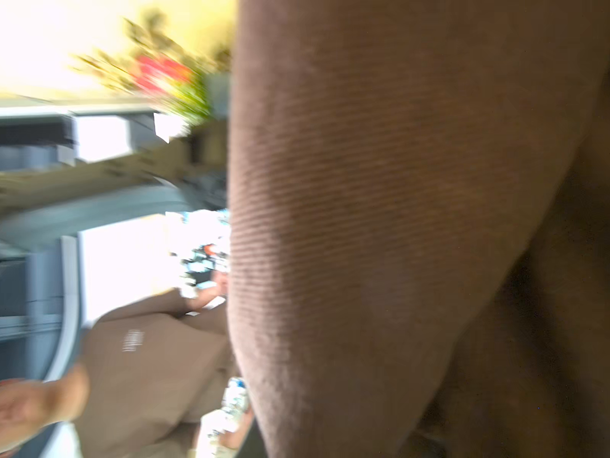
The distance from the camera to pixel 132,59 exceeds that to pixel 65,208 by 227 millimeters.
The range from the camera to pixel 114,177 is 253 millimeters.
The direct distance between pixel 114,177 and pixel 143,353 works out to 814 millimeters.
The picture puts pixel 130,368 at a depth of 830 millimeters.
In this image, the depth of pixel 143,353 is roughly 846 millimeters.
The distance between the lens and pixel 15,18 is 368 millimeters.
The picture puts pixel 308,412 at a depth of 65 millimeters.
